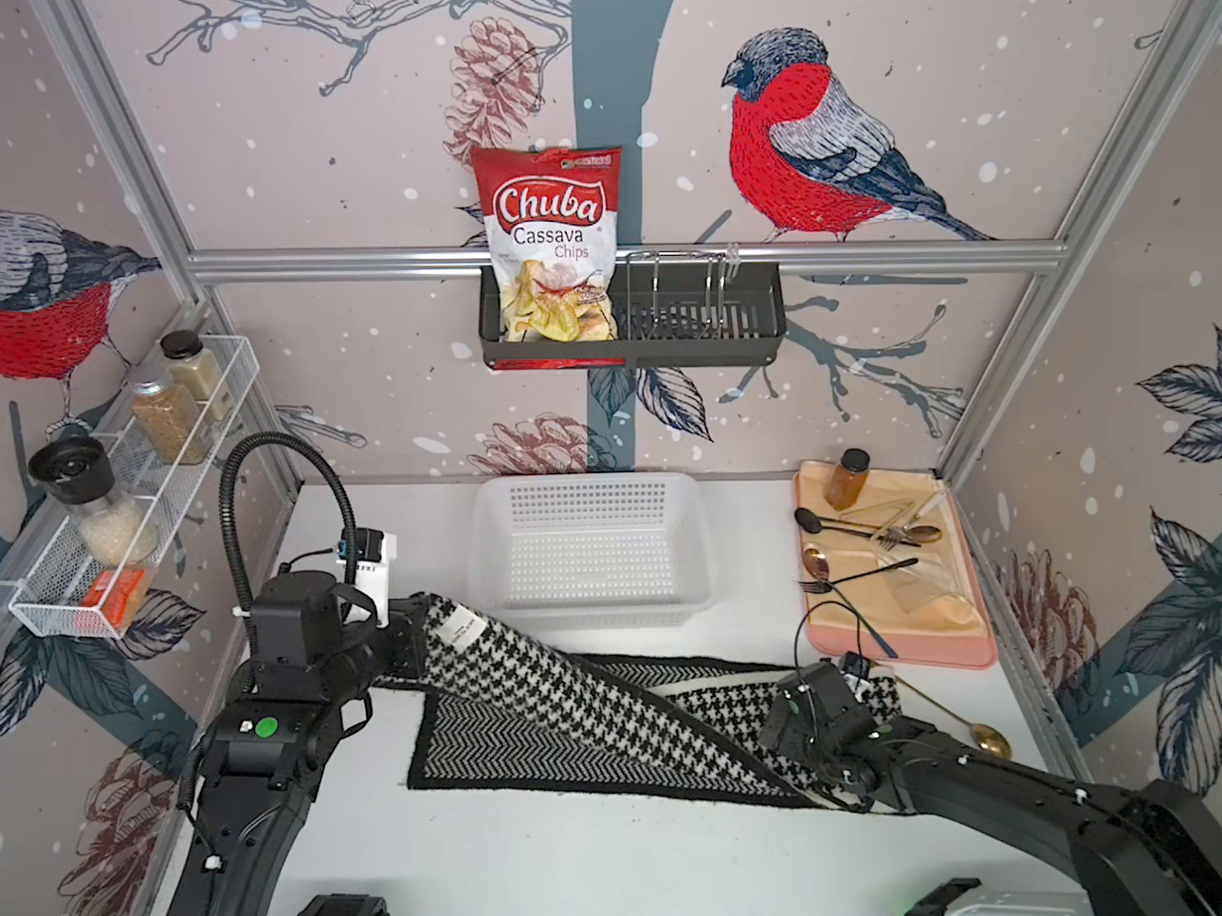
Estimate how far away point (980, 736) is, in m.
0.916
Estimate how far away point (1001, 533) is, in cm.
113.6
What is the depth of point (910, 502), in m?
1.184
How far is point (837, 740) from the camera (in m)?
0.696
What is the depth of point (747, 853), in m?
0.830
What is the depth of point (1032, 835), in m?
0.497
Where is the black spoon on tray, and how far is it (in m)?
(806, 520), 1.150 m
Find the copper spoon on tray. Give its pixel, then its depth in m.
(813, 560), 1.081 m
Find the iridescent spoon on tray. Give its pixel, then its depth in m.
(918, 531), 1.133 m
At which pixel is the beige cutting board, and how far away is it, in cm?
(898, 557), 111.3 cm
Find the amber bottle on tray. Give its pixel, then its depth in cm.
(845, 485), 114.6 cm
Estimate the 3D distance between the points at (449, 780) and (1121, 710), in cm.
86.8
